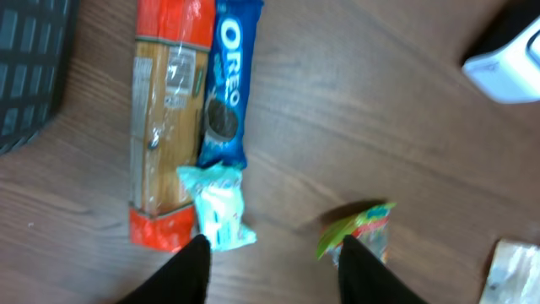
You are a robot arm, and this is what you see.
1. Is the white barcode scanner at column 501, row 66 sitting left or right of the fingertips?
right
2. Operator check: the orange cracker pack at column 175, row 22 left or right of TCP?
left
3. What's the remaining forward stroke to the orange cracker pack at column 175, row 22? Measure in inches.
8.6 inches
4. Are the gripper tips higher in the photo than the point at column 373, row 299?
yes
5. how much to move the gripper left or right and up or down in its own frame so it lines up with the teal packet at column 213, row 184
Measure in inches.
left: 2.5 inches, then down: 3.7 inches
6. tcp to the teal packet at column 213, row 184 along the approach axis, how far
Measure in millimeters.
188 millimeters
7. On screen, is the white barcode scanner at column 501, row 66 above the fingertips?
yes
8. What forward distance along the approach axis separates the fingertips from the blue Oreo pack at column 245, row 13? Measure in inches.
9.7 inches
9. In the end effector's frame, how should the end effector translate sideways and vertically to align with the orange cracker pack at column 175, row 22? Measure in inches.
left: 3.6 inches, then up: 2.7 inches
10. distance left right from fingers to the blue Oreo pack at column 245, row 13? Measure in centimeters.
left: 2.6 centimeters
